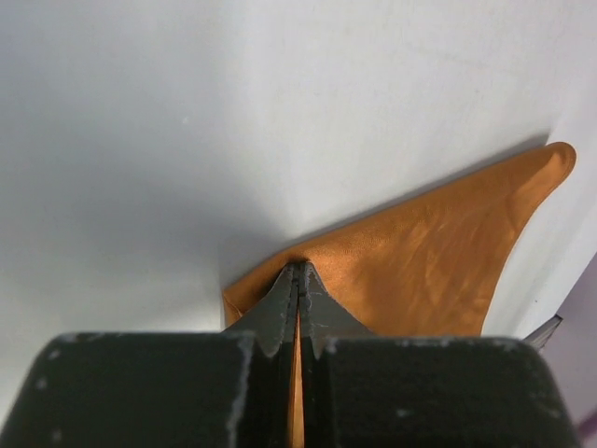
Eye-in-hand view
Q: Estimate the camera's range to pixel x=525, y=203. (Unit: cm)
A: Roughly 25.6 cm from the viewpoint.
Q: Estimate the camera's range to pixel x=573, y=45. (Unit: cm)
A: Roughly 20.3 cm from the viewpoint.
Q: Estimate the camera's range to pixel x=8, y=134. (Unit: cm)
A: Roughly 7.7 cm from the viewpoint.
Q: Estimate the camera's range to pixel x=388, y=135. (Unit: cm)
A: Roughly 14.9 cm from the viewpoint.
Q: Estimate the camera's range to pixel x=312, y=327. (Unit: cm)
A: Roughly 8.3 cm from the viewpoint.
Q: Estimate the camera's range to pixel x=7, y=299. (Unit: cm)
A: Roughly 9.3 cm from the viewpoint.
